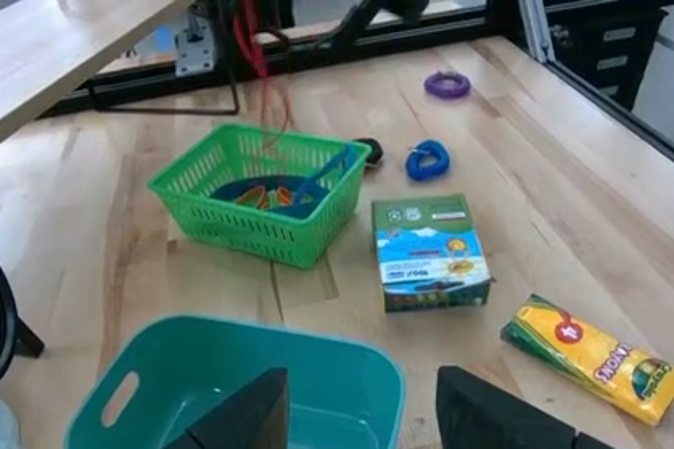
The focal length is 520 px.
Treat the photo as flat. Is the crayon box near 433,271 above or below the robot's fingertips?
above
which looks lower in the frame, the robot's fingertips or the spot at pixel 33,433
the spot at pixel 33,433
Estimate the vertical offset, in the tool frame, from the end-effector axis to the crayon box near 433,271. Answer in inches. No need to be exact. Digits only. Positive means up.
-2
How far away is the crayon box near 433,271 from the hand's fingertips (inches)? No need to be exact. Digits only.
10
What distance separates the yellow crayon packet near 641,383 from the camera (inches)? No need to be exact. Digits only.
11
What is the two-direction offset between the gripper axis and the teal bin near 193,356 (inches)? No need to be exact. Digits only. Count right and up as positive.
(-3, -3)
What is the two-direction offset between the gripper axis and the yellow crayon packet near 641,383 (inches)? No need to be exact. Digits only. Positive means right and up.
(6, -3)
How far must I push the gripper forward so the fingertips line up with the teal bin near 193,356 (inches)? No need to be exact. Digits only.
7
